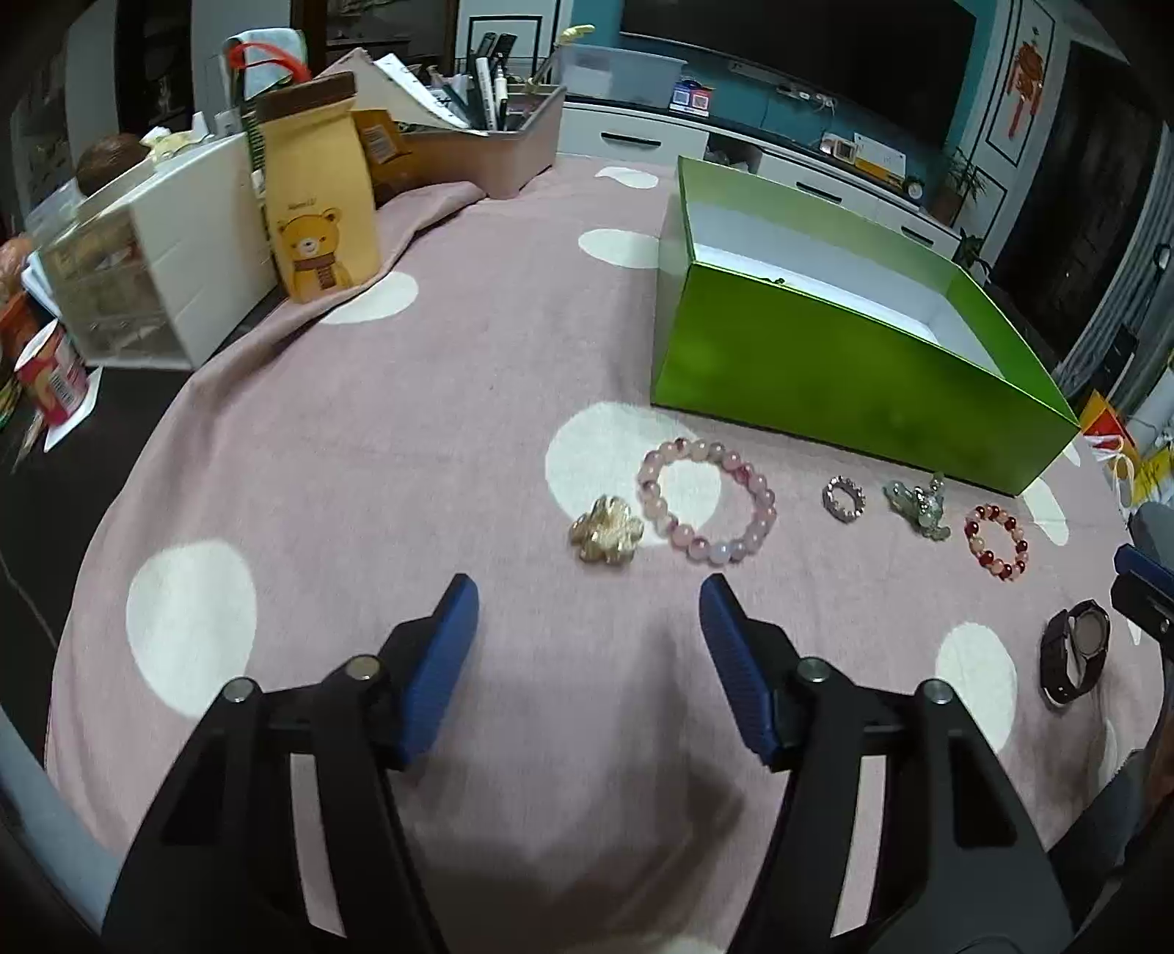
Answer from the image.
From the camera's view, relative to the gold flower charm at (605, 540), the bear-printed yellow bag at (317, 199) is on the left.
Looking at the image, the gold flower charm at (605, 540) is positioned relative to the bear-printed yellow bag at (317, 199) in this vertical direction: down.
